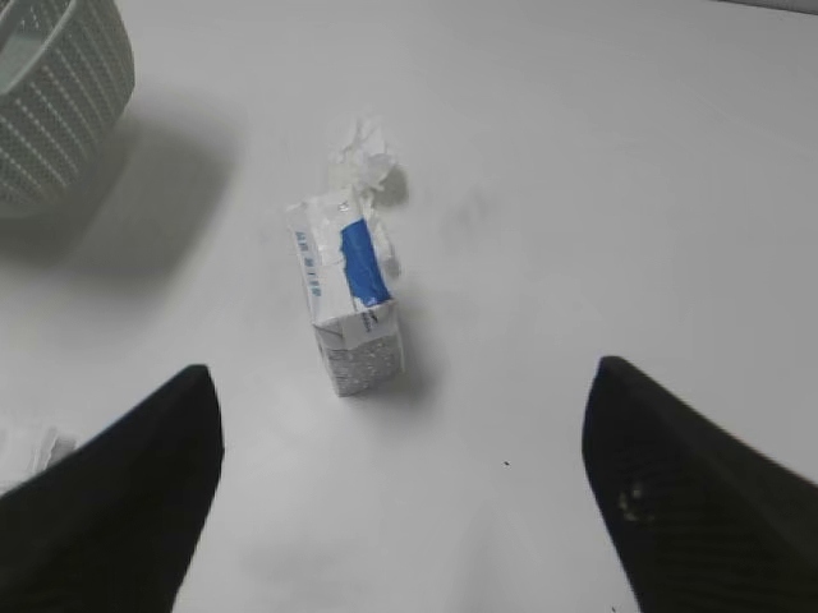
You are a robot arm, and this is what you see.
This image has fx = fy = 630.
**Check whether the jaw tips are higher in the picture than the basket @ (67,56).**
nope

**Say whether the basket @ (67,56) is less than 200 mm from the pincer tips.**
nope

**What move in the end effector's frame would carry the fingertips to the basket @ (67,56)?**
left by 153 mm, up by 48 mm and forward by 215 mm

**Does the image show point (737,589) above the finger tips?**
nope

